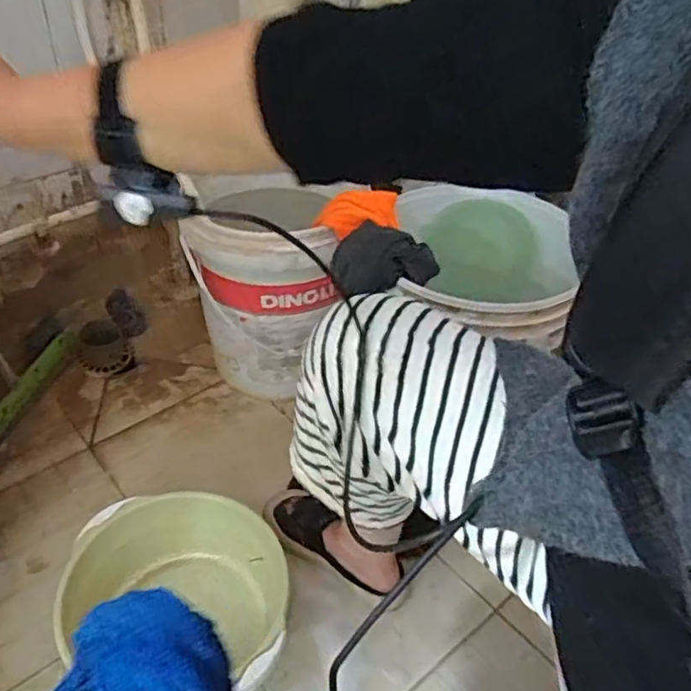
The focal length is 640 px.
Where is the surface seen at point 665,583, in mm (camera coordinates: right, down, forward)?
(119, 89, 245)

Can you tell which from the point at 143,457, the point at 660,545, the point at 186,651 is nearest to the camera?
the point at 660,545

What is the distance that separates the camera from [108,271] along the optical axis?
129.1 cm

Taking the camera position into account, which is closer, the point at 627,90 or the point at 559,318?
the point at 627,90

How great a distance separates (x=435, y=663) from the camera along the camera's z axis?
0.805 metres

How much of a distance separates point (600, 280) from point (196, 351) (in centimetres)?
104.6

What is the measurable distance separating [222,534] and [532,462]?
62.0cm

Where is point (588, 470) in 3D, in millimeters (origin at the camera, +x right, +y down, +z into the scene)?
(106, 55, 287)

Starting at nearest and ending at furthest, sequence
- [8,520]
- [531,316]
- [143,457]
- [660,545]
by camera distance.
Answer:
[660,545] → [531,316] → [8,520] → [143,457]

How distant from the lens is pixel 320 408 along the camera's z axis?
564 mm

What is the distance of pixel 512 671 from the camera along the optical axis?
0.799m

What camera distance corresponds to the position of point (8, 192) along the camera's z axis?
1072mm

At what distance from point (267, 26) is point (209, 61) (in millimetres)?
41

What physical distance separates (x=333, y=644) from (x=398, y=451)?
0.418 meters

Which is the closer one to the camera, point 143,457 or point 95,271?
point 143,457

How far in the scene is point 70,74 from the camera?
421 millimetres

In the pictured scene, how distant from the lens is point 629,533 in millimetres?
262

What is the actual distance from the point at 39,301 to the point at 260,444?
1.769 feet

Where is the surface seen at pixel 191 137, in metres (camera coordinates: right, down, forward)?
(-0.096, -0.129, 0.394)

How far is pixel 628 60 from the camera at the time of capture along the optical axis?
8.53 inches

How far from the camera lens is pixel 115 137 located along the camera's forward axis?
41.5 cm

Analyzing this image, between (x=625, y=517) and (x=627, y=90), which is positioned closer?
(x=627, y=90)

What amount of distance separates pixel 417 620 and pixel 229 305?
0.540 meters
